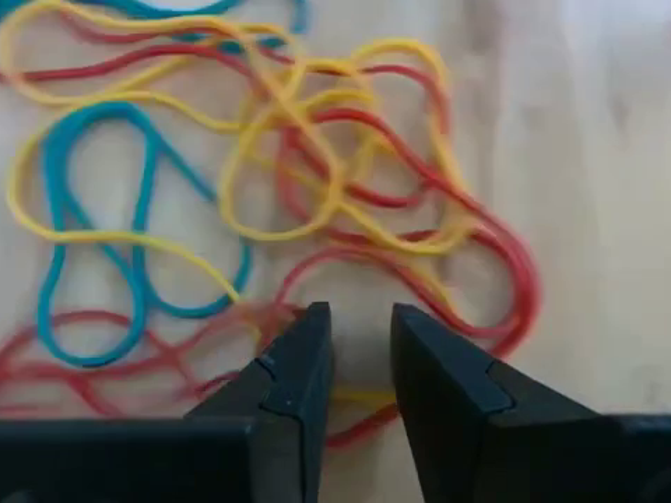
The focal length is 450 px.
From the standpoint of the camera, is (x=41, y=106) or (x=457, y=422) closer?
(x=457, y=422)

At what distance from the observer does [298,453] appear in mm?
55

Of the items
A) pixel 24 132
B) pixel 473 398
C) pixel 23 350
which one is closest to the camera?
pixel 473 398

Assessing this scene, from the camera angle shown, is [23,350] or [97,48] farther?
[97,48]

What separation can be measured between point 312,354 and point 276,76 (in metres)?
0.09

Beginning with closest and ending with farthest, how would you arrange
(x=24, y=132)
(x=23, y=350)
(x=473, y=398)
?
(x=473, y=398), (x=23, y=350), (x=24, y=132)

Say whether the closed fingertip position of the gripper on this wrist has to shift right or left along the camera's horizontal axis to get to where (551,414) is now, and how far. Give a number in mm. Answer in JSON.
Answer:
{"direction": "right", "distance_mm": 20}

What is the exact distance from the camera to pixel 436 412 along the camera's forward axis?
77mm

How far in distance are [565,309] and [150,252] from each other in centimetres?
10.4

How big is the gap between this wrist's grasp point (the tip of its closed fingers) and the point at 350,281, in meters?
0.01

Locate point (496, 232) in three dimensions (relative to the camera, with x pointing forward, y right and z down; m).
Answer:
(0.117, 0.041, -0.005)

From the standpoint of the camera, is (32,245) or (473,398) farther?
(32,245)

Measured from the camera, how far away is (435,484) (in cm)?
8.0

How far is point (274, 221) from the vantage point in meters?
0.12

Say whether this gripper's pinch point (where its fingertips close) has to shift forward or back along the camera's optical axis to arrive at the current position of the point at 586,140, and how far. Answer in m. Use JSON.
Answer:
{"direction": "forward", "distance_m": 0.022}

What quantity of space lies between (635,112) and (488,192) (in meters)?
0.06

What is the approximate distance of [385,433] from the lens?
102 millimetres

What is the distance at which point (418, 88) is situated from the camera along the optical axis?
0.14 m

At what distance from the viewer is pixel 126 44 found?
0.14 m

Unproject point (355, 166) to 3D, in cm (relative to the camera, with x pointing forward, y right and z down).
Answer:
(12.3, 0.5, -2.3)

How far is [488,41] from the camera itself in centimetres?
14.4

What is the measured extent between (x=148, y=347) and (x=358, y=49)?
0.339ft

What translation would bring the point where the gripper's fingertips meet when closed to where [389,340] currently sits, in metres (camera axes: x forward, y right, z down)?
(-0.001, 0.005, 0.003)

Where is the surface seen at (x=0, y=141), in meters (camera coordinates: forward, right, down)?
(0.125, -0.094, -0.031)

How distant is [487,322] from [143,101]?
112 mm

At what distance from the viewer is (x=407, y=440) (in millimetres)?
101
